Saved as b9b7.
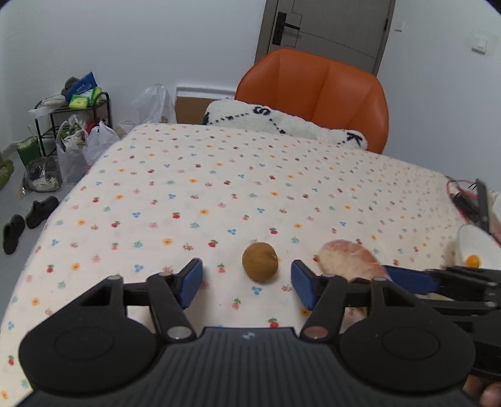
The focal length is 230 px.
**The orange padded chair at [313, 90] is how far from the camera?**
65.5 centimetres

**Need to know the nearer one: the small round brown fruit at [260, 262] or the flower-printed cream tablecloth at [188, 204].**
The small round brown fruit

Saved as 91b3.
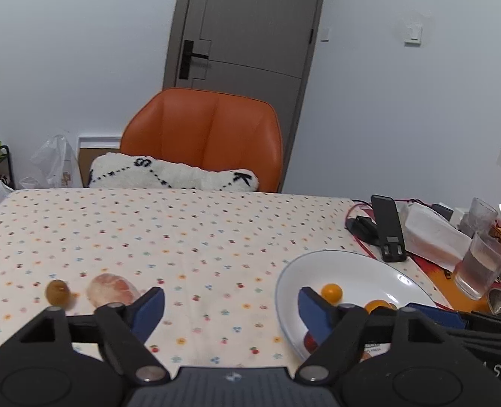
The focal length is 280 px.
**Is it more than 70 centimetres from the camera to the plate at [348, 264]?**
No

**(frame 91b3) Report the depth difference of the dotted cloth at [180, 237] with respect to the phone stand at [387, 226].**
-7.4 centimetres

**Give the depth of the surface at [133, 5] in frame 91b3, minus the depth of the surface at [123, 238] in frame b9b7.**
100.5 centimetres

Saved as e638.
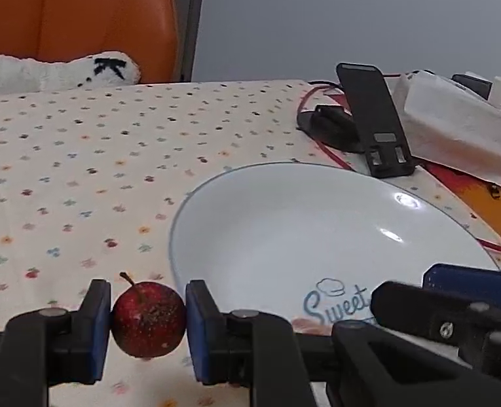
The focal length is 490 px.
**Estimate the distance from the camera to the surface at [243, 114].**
48.7 centimetres

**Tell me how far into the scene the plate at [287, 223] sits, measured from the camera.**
32.2 centimetres

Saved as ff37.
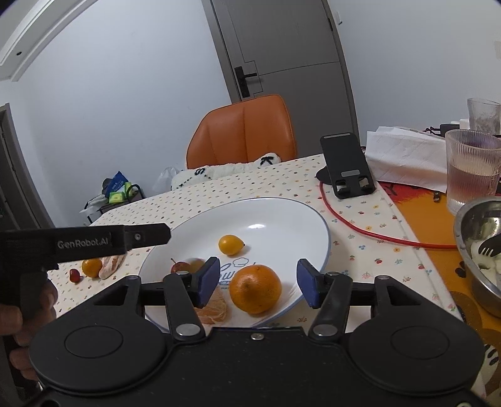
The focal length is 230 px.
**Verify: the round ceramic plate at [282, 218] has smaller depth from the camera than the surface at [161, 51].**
Yes

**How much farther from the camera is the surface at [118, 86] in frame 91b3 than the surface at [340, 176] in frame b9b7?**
106.5 centimetres

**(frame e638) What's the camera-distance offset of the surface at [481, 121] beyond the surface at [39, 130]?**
6.5 centimetres

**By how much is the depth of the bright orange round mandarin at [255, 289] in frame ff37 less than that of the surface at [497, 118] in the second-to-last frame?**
27.2 centimetres

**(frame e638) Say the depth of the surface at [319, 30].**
126.8 centimetres

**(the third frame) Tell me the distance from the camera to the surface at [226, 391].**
21.8 centimetres

